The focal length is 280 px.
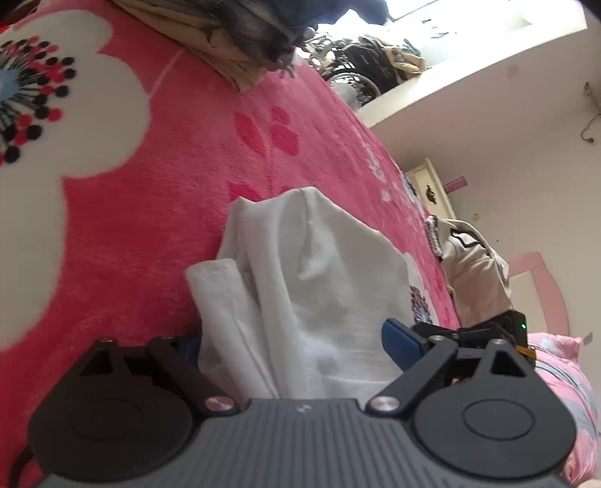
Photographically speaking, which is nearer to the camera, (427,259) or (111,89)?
(111,89)

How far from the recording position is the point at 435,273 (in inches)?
27.29

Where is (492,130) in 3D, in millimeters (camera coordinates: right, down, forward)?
(1336, -892, 1490)

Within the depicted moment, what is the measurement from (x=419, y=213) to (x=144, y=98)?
78.5cm

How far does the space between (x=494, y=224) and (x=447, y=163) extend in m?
0.558

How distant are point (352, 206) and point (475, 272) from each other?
0.672 meters

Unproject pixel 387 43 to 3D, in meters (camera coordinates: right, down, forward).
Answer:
(0.628, -1.589, 1.564)

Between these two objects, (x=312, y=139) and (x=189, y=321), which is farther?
(x=312, y=139)

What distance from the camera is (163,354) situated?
0.256 ft

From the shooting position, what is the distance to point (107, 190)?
114 millimetres

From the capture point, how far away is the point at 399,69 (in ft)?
5.173

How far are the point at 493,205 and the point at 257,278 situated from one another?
6.871ft

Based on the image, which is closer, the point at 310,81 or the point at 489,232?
the point at 310,81

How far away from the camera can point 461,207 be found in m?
1.825

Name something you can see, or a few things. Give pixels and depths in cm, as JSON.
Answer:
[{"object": "beige jacket", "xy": [473, 270], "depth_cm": 80.3}]

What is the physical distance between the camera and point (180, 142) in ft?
0.541

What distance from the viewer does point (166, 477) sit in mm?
34

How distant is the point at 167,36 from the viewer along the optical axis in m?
0.185
